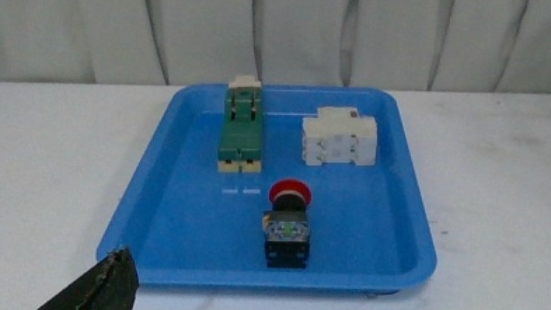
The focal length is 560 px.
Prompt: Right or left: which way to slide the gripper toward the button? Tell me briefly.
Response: Relative to the end effector, the button falls on the left.

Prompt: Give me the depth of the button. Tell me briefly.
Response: Seen from the camera, the button lies at a depth of 45.8 centimetres.

